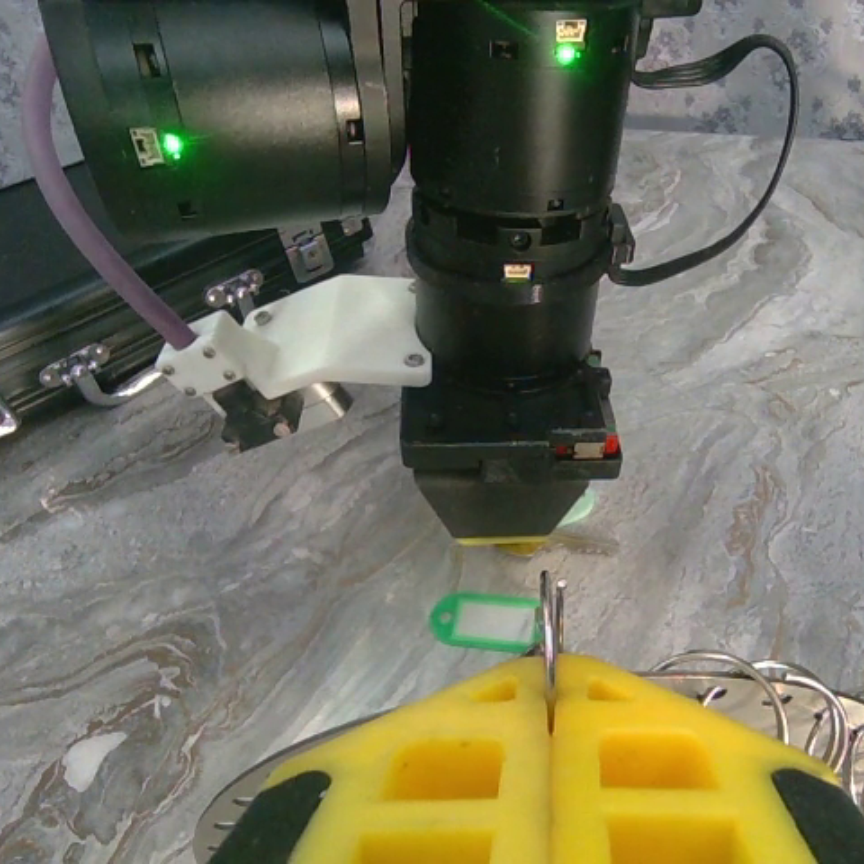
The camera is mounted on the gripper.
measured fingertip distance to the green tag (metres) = 0.188
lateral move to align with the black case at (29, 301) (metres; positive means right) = -0.266
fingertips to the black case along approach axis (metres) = 0.283
